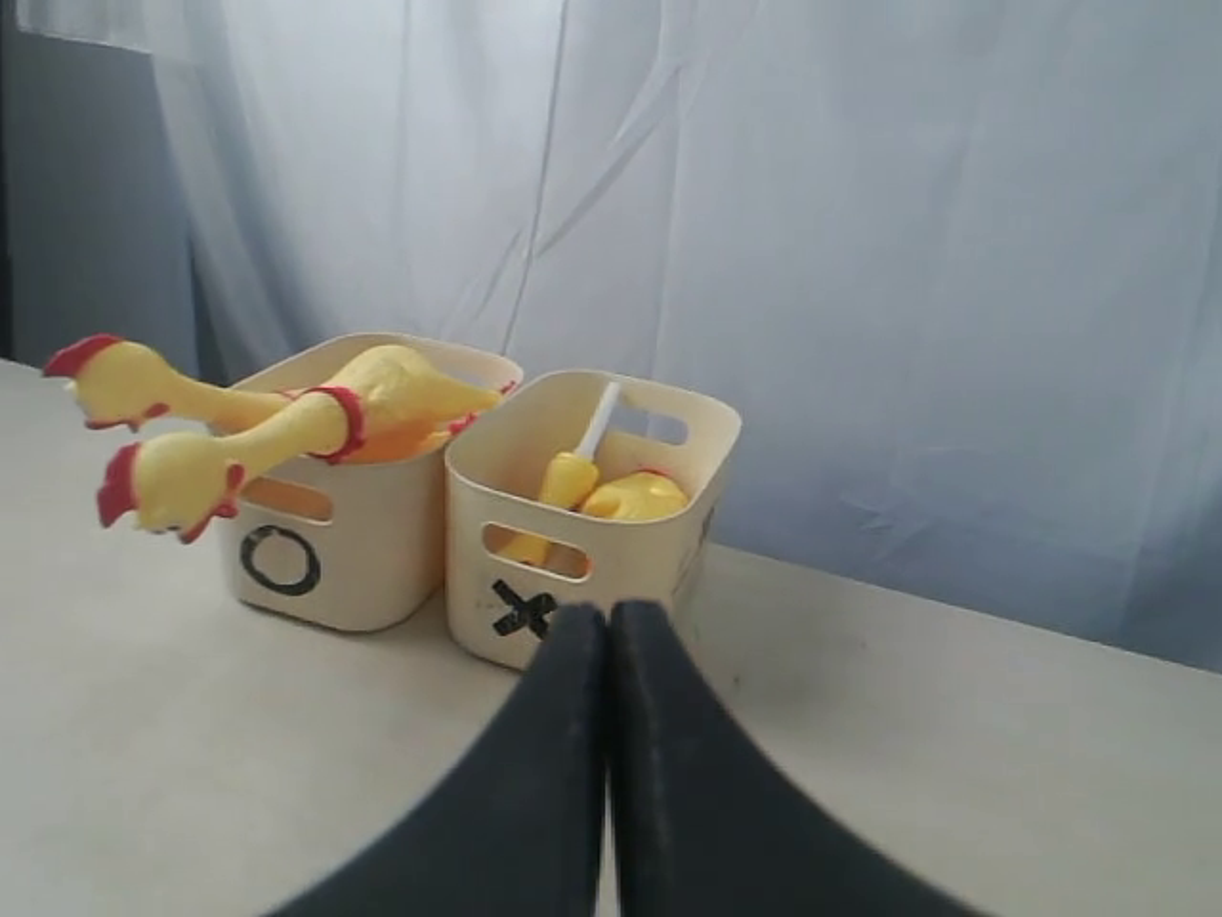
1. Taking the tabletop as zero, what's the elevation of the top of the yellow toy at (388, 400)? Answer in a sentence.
Measured up from the tabletop, the highest point of the yellow toy at (388, 400) is at 21 cm.
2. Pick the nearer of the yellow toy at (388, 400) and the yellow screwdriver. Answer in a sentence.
Depth-wise, of the yellow toy at (388, 400) and the yellow screwdriver, the nearer is the yellow toy.
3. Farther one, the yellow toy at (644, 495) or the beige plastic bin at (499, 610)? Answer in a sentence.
Of the two, the yellow toy at (644, 495) and the beige plastic bin at (499, 610), the farther is the yellow toy.
